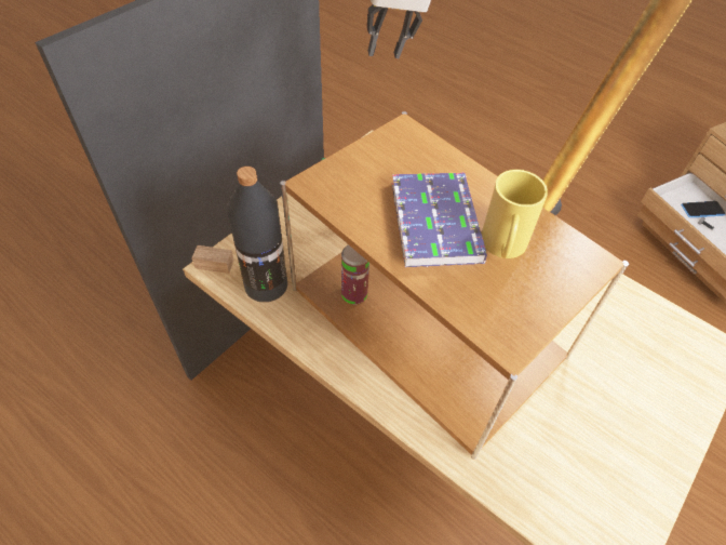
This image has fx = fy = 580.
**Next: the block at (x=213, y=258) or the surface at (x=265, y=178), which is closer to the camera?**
The block at (x=213, y=258).

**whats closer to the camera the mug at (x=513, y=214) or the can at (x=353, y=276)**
The mug.

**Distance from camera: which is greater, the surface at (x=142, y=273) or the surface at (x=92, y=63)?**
The surface at (x=142, y=273).

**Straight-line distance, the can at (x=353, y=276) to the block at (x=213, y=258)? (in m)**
About 0.312 m.

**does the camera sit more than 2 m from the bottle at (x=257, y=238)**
No.

